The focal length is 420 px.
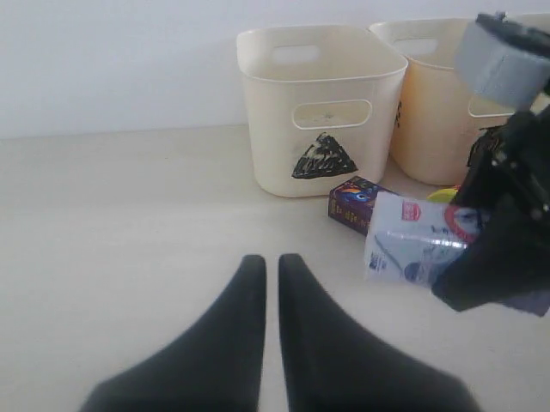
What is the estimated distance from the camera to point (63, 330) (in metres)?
0.333

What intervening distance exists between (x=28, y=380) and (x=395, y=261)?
10.36 inches

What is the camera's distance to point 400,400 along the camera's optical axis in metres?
0.050

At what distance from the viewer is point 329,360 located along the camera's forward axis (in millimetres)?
63

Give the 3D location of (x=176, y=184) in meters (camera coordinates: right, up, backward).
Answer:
(-0.119, 0.003, -0.521)

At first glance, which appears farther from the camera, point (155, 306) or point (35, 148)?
point (35, 148)

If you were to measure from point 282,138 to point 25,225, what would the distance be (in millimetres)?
289

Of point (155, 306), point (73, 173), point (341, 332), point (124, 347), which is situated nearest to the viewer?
point (341, 332)

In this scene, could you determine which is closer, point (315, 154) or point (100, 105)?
point (315, 154)

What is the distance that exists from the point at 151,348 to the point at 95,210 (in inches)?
8.41

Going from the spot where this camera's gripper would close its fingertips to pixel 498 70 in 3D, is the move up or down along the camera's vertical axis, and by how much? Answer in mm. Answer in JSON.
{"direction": "up", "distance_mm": 87}

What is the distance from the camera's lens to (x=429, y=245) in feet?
0.692

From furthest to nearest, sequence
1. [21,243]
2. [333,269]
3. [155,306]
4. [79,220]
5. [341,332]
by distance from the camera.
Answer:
[79,220], [21,243], [333,269], [155,306], [341,332]

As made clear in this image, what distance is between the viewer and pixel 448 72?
0.416m

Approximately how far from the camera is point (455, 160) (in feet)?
1.541

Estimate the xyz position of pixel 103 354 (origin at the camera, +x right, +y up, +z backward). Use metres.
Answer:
(-0.124, -0.123, -0.312)

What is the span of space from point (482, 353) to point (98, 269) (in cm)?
32.5

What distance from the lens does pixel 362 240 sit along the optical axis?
417 millimetres

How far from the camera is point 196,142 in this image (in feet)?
2.047

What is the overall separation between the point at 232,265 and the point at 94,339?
12.6 cm

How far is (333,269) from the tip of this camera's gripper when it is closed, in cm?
27.1

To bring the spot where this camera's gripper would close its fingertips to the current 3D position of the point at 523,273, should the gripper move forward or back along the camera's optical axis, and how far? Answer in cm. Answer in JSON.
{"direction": "forward", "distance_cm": 6.7}

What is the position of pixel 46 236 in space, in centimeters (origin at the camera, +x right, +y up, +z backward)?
(-23.2, -5.1, -43.7)

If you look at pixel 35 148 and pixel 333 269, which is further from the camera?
pixel 35 148

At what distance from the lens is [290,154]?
44.7cm

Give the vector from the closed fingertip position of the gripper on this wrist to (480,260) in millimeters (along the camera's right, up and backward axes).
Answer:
(94, -2, -77)

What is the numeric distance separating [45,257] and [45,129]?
0.314 m
